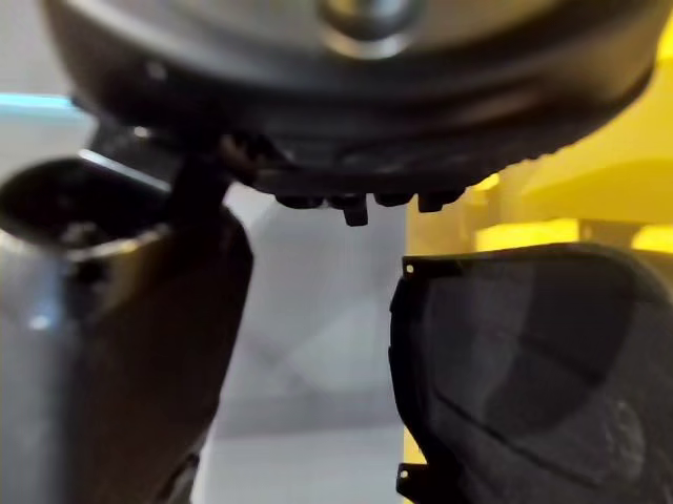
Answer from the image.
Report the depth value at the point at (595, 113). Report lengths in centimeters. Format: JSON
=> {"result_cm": 5.9}
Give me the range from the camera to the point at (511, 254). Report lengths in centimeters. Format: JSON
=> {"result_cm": 14.3}
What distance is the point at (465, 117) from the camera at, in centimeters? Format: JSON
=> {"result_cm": 5.2}
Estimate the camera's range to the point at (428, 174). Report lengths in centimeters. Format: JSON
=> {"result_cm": 7.2}
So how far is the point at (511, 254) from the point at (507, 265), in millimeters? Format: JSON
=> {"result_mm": 6}
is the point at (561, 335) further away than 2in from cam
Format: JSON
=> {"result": true}
